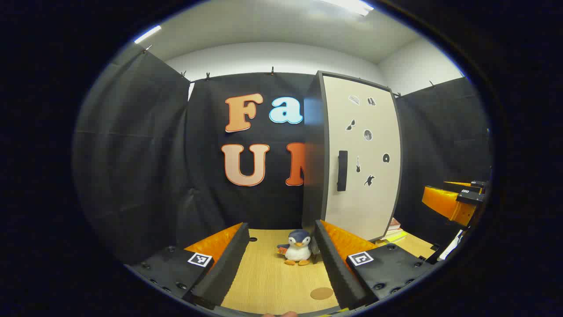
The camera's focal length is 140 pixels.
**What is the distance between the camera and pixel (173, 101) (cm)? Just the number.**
70.4

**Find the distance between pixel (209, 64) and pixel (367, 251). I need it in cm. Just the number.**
164.4

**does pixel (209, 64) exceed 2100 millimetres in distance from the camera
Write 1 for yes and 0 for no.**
0

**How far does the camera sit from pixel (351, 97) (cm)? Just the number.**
43.9

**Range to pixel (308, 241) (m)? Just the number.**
0.525

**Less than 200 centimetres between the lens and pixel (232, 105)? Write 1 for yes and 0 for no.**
1

